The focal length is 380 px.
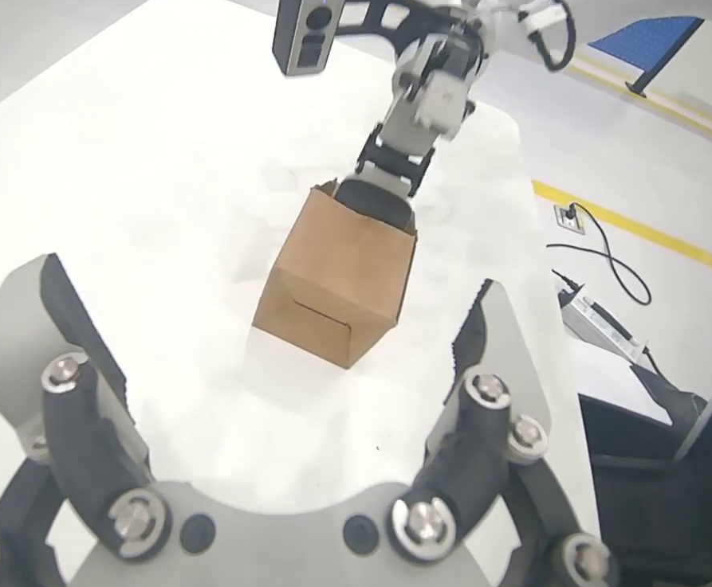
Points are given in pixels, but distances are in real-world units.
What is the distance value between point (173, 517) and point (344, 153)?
42.7cm

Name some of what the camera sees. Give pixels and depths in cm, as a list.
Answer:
- carton [339, 286]: 23.3 cm

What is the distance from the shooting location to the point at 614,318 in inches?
55.84

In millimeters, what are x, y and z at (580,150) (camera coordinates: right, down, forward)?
(1124, -722, 2043)

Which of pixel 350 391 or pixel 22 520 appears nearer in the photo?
pixel 22 520

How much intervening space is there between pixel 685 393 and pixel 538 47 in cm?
79.6

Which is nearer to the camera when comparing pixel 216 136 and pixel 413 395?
pixel 413 395

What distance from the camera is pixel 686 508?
2.041ft

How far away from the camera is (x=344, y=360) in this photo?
287 millimetres

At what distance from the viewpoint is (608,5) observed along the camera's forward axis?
304mm

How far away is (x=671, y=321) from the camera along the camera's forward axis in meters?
1.524

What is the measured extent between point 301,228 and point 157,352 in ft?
0.425

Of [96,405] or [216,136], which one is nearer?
[96,405]

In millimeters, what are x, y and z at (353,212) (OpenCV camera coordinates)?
(-2, -58, 274)

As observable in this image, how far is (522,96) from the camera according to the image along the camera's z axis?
221.0 centimetres

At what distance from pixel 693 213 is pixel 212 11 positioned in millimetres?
2415

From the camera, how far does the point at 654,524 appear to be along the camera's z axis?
626mm

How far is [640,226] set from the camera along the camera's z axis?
71.34 inches
